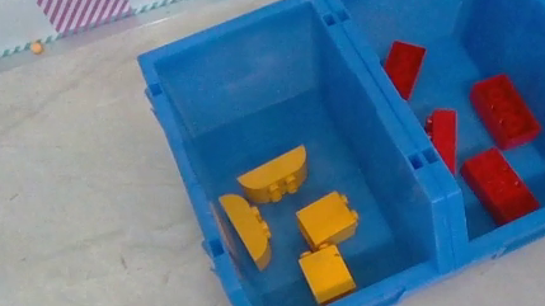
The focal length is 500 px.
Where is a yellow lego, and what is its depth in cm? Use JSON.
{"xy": [327, 221], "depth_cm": 40.0}
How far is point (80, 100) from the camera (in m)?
0.508
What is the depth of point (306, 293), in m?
0.413
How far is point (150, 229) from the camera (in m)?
0.448
